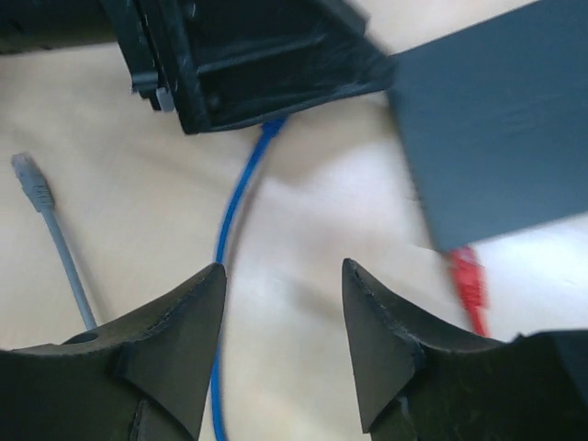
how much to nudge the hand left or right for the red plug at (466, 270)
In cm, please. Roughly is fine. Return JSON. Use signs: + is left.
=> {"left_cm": -9}
